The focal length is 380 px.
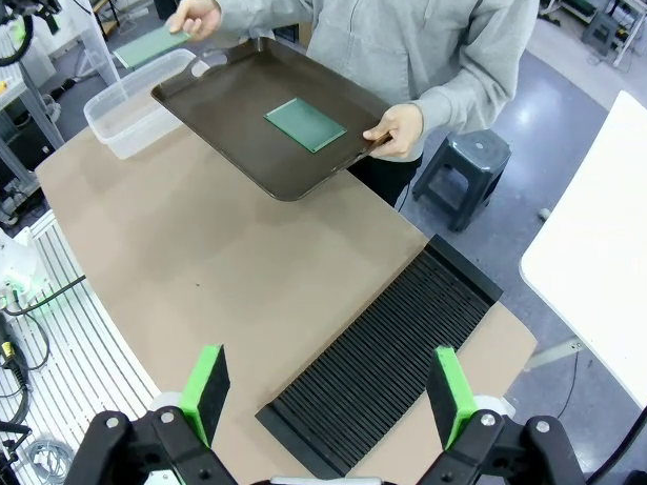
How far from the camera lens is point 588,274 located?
73.8 cm

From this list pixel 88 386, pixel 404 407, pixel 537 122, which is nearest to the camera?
pixel 404 407

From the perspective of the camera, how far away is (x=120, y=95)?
0.864 metres

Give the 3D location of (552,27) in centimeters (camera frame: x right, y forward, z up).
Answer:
(235.0, 291.2, 221.5)

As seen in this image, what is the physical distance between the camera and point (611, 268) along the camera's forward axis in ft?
2.444

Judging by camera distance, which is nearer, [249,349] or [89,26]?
[249,349]

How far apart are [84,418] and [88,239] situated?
16.62 inches

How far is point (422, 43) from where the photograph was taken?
2.062 feet

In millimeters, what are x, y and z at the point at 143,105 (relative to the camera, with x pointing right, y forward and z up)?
(-505, 933, 388)

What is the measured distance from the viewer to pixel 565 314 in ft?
2.274

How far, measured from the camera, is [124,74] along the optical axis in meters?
2.238

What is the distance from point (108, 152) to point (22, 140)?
155.1 cm

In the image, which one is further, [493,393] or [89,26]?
[89,26]

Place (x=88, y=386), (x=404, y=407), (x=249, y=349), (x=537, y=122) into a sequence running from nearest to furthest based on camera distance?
(x=404, y=407) < (x=249, y=349) < (x=88, y=386) < (x=537, y=122)

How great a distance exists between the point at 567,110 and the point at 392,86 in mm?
2415

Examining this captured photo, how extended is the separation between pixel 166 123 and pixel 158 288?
0.415 metres

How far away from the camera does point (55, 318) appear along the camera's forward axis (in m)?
0.787

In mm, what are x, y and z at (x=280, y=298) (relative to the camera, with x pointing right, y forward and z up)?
(-82, 707, -106)

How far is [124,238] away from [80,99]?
7.066 ft

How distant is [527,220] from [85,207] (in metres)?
2.006

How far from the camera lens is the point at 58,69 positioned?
7.480ft

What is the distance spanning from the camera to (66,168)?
830mm
